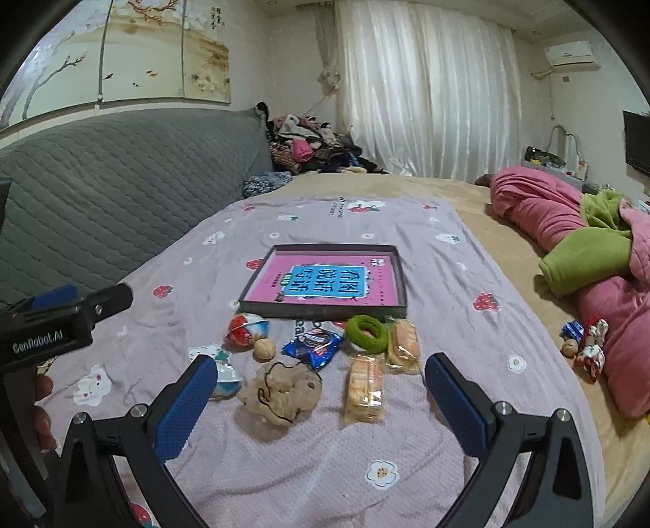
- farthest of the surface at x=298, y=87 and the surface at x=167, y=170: the surface at x=298, y=87
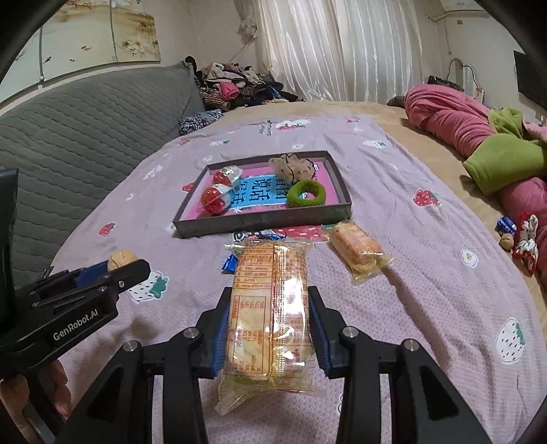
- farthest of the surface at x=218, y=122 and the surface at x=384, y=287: the surface at x=218, y=122
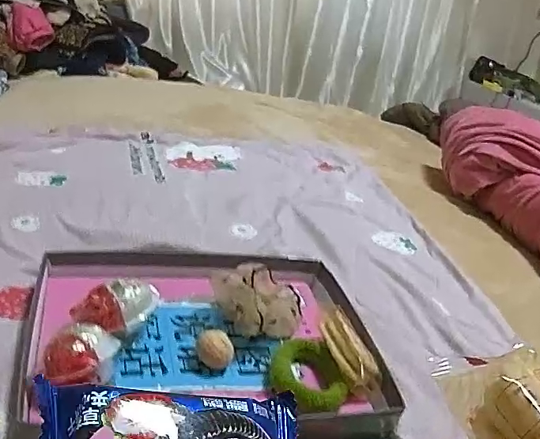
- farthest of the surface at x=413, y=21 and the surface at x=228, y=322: the surface at x=413, y=21
